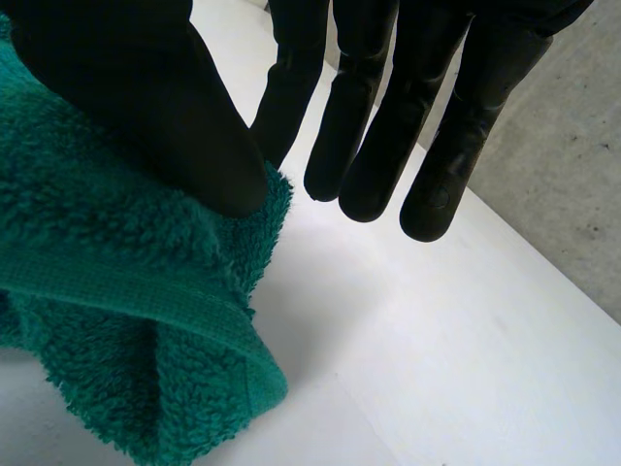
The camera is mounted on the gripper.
> Depth estimate for the spot at pixel 547,164, please. (Unit: centimetres) Roughly is fine. Use a full sentence.
The estimated depth of the spot at pixel 547,164 from the camera is 58 centimetres.
> Find the grey wall and give the pixel.
572,194
